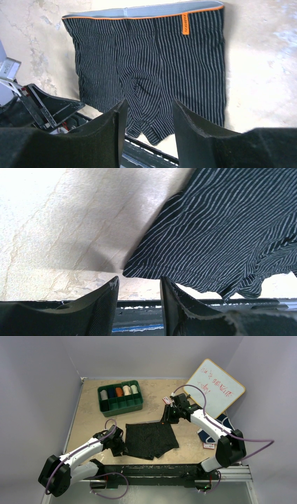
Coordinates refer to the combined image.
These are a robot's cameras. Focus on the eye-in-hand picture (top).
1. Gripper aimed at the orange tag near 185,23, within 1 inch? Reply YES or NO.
NO.
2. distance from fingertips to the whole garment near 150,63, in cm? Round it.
13 centimeters.
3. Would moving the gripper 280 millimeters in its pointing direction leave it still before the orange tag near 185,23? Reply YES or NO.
NO.
